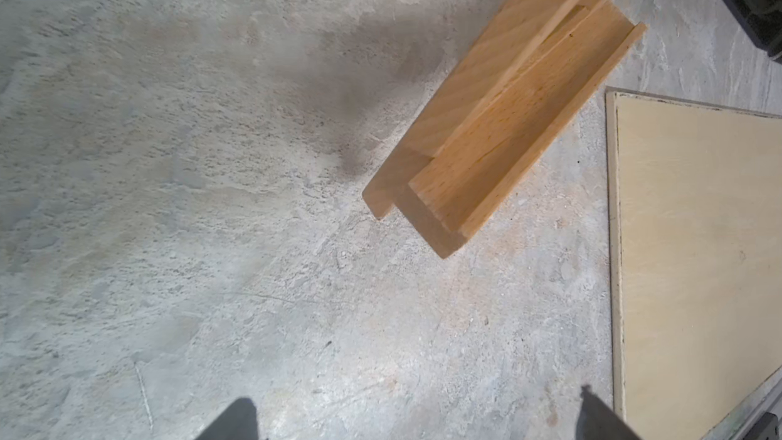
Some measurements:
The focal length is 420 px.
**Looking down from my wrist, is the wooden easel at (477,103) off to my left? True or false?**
False.

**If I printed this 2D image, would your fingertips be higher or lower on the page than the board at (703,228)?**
Lower.

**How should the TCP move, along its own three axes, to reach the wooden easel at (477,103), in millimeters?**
18 millimeters right, 45 millimeters up and 68 millimeters forward.

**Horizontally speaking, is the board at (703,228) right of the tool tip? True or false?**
True.

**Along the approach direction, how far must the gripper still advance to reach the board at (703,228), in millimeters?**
Approx. 278 millimeters.

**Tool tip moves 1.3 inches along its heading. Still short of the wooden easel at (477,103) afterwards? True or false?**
True.

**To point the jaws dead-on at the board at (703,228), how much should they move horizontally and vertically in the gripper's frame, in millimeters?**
276 millimeters right and 144 millimeters down.

